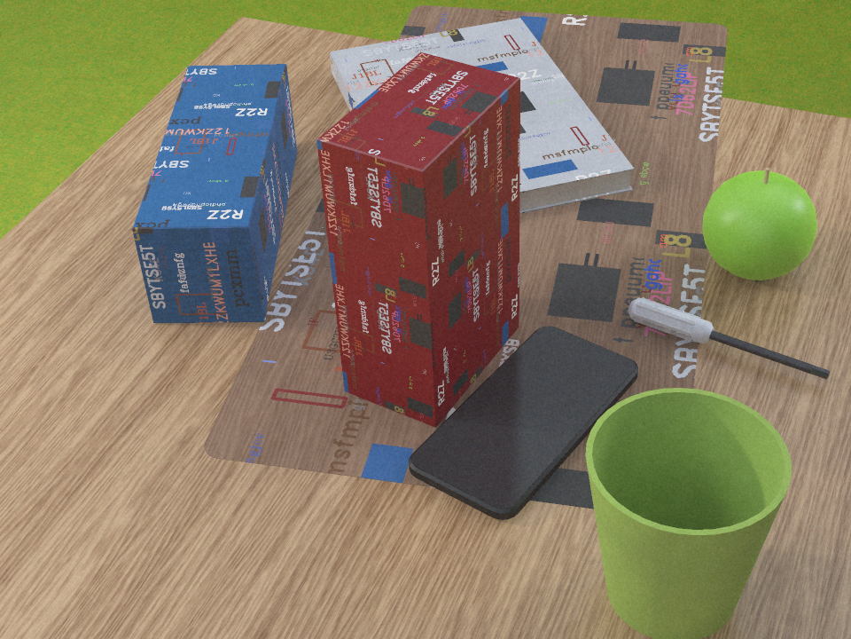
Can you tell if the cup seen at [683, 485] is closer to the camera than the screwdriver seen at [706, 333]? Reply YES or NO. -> YES.
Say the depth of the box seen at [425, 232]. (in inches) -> 26.0 inches.
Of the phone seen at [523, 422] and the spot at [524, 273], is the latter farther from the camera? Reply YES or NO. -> YES.
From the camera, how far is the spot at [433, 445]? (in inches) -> 28.6 inches.
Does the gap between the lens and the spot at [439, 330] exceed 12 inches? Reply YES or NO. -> YES.
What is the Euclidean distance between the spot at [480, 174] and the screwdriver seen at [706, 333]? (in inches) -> 7.3 inches.
